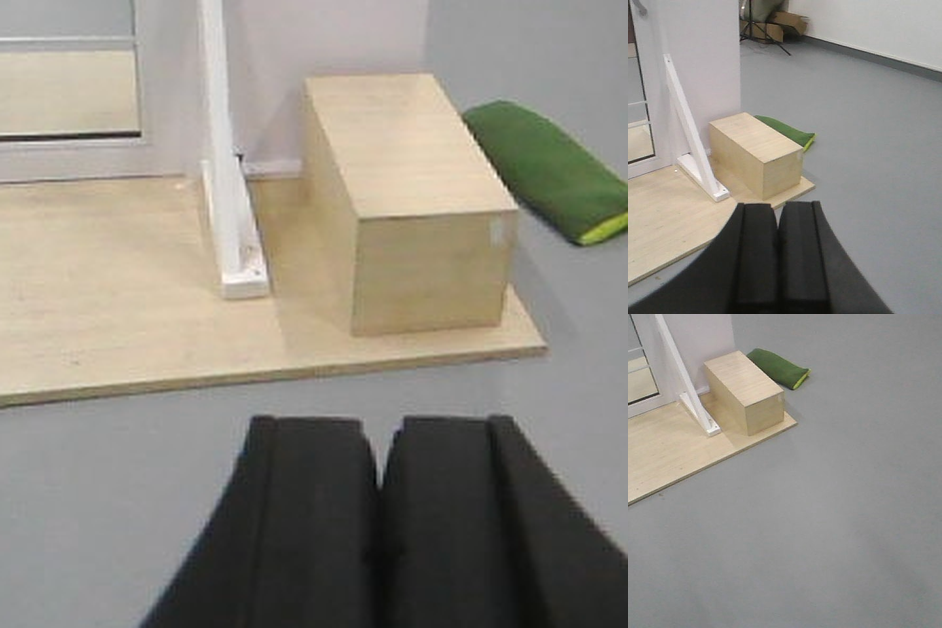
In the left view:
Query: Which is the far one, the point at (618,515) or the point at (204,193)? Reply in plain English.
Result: The point at (204,193) is the farther one.
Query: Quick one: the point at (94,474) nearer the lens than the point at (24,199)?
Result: yes
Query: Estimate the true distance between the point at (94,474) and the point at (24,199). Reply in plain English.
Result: Best guess: 0.67 m.
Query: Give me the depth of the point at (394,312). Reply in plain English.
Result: The point at (394,312) sits about 1.55 m away.
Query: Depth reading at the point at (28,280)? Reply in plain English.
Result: 1.65 m or so.
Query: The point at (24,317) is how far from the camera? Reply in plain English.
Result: About 1.57 m.
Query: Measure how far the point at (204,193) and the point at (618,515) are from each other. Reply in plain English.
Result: About 0.94 m, straight-line.
